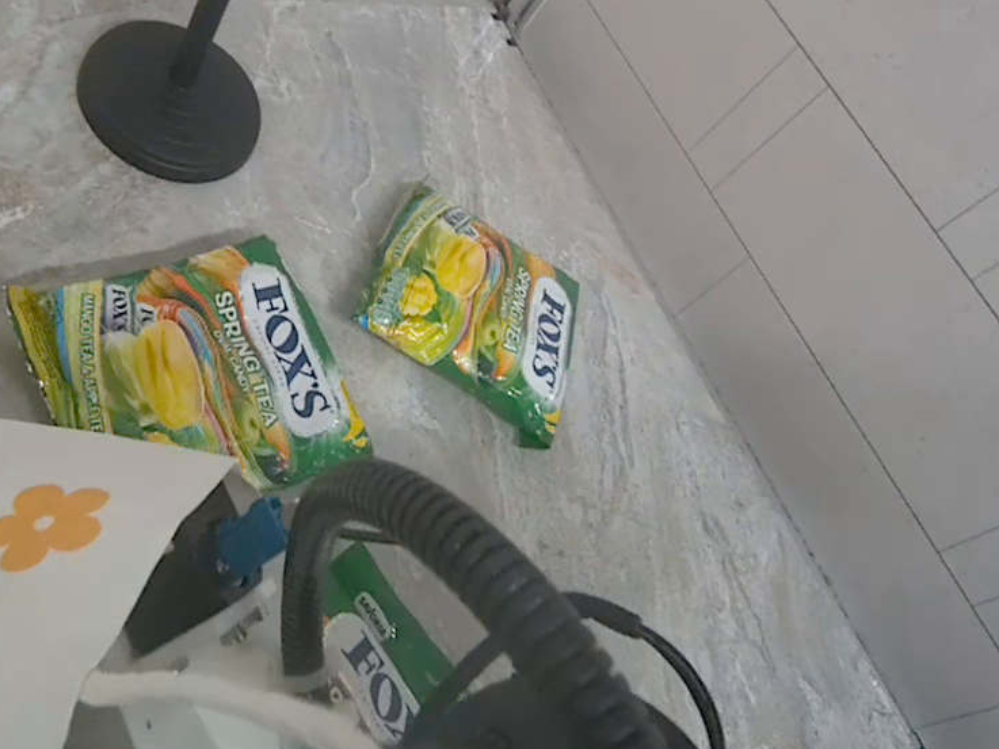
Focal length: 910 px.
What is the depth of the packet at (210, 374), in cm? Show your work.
True size ≈ 14.7 cm
Endpoints: (49, 407), (329, 350)
Size in pixels = √((329 - 49)² + (407 - 350)²) = 286 px
Depth = focal length · true size / size in pixels = 910 · 14.7 / 286 = 46.8 cm
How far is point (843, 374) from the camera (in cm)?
67.2
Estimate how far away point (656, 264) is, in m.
0.782
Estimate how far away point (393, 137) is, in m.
0.641
